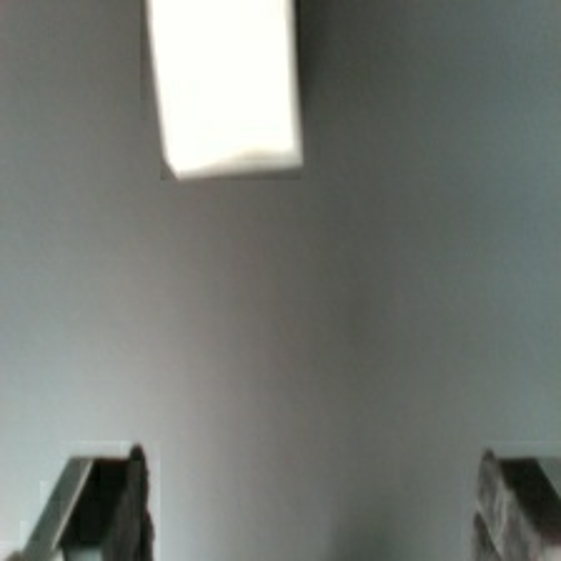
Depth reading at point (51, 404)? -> Estimated at 14.4 centimetres.
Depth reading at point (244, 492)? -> Estimated at 14.6 centimetres.
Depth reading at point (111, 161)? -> Estimated at 12.9 centimetres.
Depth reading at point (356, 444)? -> Estimated at 14.1 centimetres.
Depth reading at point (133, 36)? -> Estimated at 12.2 centimetres.
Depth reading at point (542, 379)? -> Estimated at 13.4 centimetres.
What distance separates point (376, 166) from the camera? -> Close to 12.5 centimetres.
